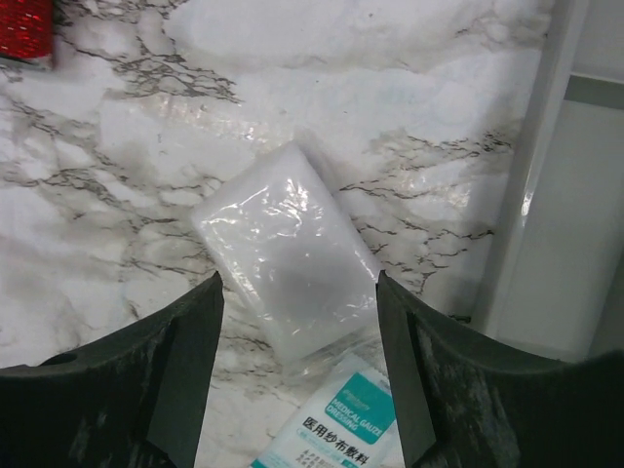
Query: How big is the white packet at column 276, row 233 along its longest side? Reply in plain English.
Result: It's about 0.113m long.
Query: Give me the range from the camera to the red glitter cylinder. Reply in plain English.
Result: 0.178m.
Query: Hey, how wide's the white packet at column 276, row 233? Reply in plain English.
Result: Around 0.066m, I'd say.
